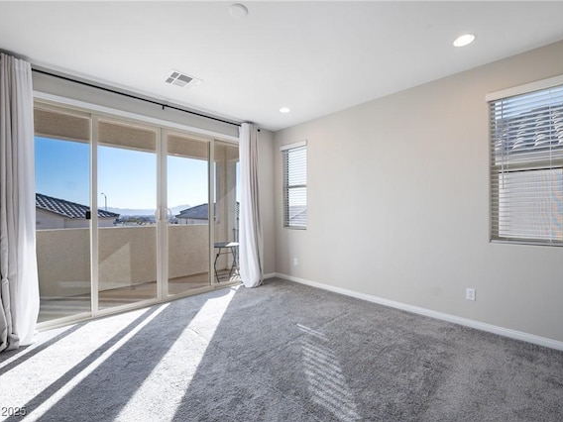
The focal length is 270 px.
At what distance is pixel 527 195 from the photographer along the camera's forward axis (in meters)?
2.45

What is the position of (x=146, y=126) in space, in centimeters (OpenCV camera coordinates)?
(-174, -109, 353)

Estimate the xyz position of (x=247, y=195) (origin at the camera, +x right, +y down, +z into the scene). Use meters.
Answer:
(-0.55, -0.25, 4.40)

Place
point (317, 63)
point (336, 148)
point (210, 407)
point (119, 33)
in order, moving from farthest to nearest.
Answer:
point (336, 148), point (317, 63), point (119, 33), point (210, 407)

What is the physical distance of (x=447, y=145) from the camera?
9.48ft

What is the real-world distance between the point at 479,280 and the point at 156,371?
3.06 m

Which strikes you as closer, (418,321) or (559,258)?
(559,258)

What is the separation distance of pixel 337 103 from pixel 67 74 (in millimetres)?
3121

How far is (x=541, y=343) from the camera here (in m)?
2.32

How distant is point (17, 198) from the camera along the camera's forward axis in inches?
99.4

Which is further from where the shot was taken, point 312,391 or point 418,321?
point 418,321

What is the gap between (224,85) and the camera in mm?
3150

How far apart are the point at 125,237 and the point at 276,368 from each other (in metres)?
2.46

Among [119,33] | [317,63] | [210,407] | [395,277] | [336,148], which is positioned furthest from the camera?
[336,148]

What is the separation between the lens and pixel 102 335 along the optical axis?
105 inches

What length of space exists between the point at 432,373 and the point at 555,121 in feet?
7.86

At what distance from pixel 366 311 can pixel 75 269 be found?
3348 millimetres

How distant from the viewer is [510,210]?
254 centimetres

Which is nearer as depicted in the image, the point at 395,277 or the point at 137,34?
the point at 137,34

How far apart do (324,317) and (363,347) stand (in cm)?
73

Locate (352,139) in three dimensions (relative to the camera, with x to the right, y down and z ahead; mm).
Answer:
(1007, -1015, 3789)

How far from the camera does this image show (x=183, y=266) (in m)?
3.93

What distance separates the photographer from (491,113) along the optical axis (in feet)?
8.61
